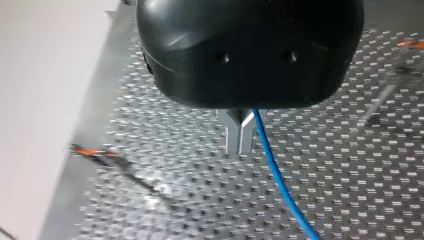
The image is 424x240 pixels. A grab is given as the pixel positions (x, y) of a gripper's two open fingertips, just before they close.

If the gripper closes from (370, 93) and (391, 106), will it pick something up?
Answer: Yes

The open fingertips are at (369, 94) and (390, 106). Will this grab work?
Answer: Yes

